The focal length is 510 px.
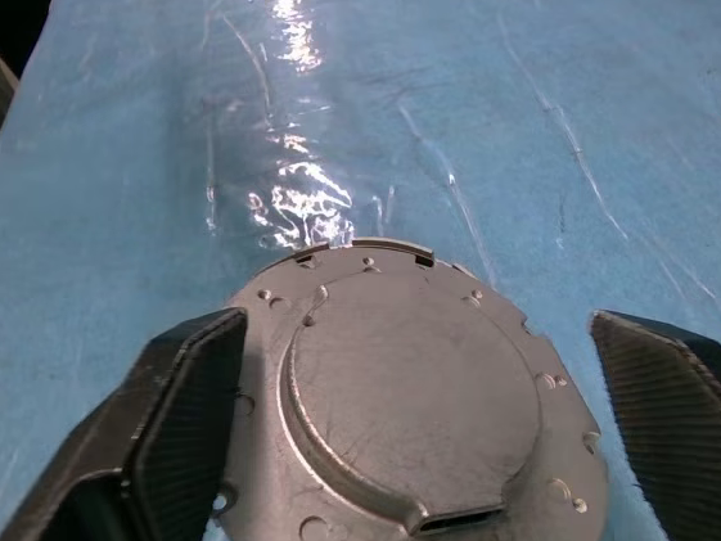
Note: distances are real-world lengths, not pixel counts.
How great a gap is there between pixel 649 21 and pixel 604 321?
11.83 inches

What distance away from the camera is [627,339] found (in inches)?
3.39

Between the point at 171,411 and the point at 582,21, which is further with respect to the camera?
the point at 582,21

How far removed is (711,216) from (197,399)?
0.211 meters

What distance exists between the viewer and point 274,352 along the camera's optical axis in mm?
99

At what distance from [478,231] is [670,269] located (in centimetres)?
7.2

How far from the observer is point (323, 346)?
0.096 metres

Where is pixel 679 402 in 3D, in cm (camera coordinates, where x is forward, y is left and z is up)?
(7.4, -4.7, -1.9)

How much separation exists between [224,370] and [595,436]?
72 millimetres

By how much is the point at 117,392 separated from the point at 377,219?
163 mm

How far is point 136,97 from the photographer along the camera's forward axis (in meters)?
0.310

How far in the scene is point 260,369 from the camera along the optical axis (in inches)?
3.80

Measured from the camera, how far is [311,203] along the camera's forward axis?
0.231 m

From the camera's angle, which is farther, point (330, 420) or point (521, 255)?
point (521, 255)

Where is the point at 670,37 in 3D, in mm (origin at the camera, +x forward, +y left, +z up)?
(295, -181, 136)

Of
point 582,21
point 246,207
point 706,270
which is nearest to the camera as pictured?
point 706,270

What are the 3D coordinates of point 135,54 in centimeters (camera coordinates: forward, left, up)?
(34.7, 15.3, 14.7)

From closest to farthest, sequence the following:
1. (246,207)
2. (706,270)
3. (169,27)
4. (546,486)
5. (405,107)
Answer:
(546,486) < (706,270) < (246,207) < (405,107) < (169,27)

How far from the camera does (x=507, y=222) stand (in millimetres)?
209

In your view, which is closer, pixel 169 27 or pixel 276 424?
pixel 276 424

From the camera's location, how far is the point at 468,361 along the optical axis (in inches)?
3.84

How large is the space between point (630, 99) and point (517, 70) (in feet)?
0.200

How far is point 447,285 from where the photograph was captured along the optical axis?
0.403ft
